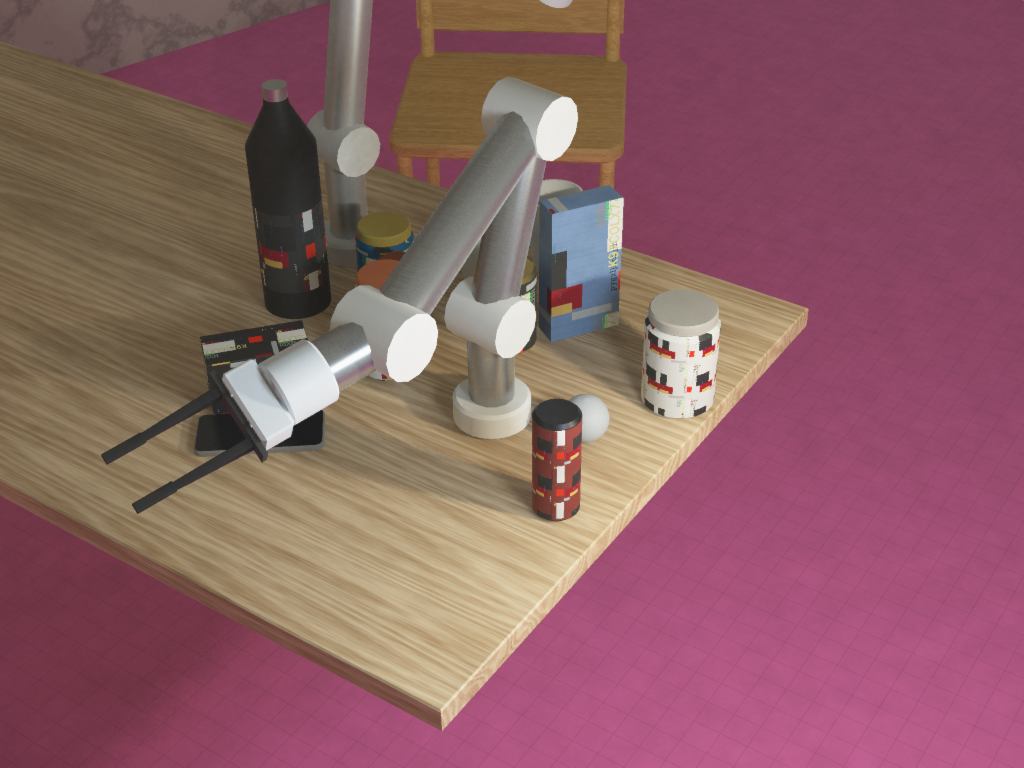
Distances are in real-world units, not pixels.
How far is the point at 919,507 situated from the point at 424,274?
1474 mm

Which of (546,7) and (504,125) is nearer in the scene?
(504,125)

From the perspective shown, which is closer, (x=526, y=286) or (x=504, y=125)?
(x=504, y=125)

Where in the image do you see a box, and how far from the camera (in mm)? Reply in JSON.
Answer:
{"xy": [579, 262], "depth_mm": 1848}

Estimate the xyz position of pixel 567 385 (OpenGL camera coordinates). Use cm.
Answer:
(6.8, -0.2, -182.9)

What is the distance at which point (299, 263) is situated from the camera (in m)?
1.901

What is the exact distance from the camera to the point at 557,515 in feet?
5.316

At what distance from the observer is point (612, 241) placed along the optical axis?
1.852 meters

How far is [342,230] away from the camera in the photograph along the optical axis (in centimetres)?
203.4

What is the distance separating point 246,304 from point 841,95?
2.413 m

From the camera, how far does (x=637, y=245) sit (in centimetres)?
335.3

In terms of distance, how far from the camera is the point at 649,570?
2516mm

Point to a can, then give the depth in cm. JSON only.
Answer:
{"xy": [556, 459], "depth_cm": 157.3}

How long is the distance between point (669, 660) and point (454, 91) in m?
1.226

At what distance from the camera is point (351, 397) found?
1.813 meters

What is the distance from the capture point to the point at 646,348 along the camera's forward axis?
1.743m

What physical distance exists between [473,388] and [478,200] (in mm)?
298

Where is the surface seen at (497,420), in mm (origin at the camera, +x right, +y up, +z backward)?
(-17, -42, -1725)

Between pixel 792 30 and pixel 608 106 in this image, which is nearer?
pixel 608 106
